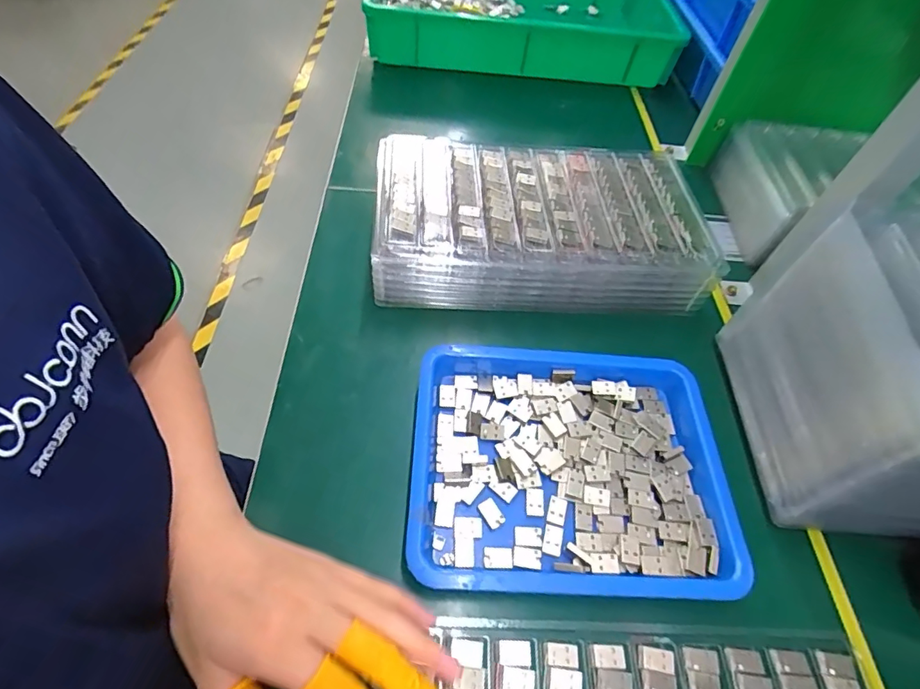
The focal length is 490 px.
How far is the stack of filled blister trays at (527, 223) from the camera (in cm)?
46.0
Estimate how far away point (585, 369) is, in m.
0.332
